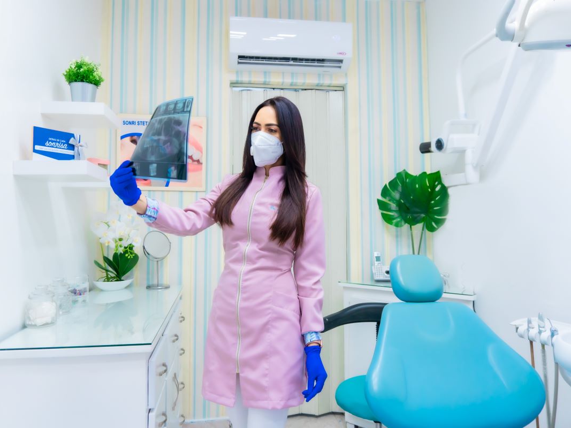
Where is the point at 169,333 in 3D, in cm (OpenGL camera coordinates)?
(-52, -53, -171)

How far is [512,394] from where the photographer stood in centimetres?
137

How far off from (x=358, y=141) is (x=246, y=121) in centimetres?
82

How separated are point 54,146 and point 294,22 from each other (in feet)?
5.88

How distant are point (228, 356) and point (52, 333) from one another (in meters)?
0.63

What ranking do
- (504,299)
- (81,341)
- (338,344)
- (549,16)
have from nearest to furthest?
1. (549,16)
2. (81,341)
3. (504,299)
4. (338,344)

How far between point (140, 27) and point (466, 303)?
8.98ft

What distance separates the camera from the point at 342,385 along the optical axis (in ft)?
6.62

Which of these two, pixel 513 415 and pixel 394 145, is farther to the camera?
pixel 394 145

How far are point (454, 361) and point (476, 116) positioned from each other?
154 centimetres

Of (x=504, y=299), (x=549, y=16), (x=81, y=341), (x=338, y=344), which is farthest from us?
(x=338, y=344)

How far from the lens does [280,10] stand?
9.07 feet

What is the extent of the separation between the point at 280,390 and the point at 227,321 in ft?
0.86

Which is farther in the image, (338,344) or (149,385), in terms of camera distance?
(338,344)

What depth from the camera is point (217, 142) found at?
8.67ft

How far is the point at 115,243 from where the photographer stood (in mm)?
2134

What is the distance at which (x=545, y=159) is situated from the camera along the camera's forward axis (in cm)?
181

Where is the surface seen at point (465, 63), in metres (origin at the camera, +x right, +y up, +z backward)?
(1.15, 0.96, -2.50)

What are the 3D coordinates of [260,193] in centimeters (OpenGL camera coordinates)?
(-9, 7, -132)

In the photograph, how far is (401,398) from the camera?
1.32 metres

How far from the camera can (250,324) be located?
1201 millimetres

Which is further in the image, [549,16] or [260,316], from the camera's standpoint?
[260,316]

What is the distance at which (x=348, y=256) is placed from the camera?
2757mm
